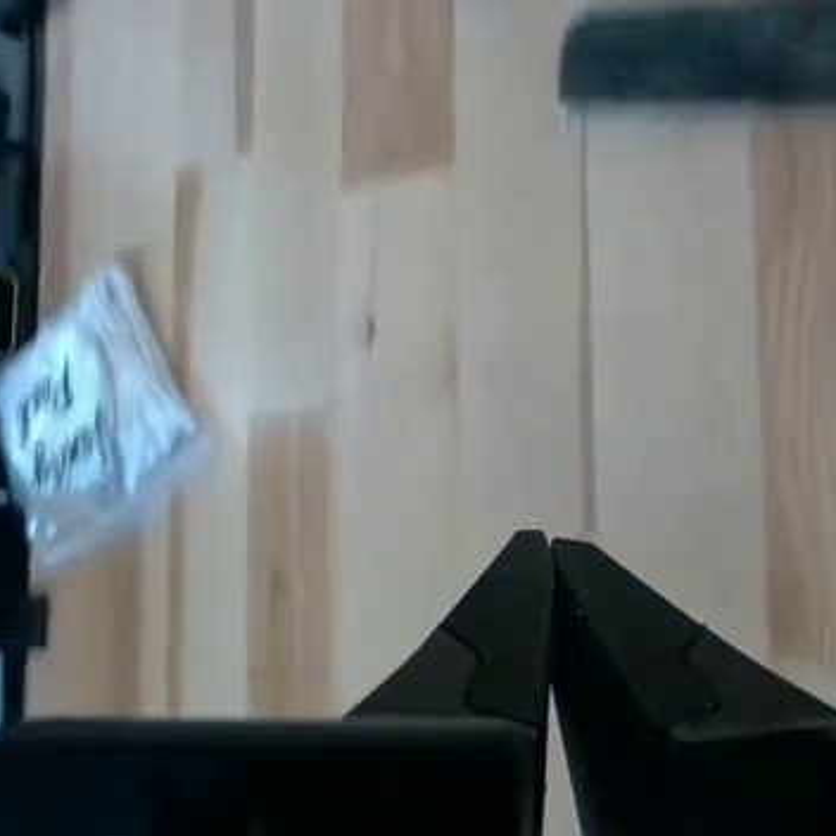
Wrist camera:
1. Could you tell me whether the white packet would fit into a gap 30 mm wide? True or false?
False.
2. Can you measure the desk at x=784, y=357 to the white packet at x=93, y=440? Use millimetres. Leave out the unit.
243
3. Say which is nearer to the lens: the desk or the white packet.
desk
